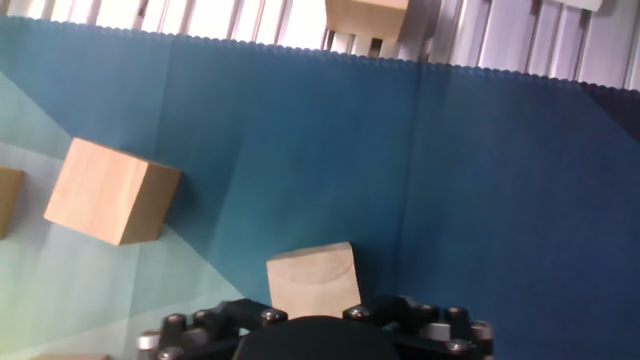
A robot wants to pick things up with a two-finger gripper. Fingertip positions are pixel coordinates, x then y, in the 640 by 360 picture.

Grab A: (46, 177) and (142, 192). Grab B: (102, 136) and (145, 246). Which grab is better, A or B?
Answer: B

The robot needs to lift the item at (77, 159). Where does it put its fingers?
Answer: [[80, 236], [157, 148]]

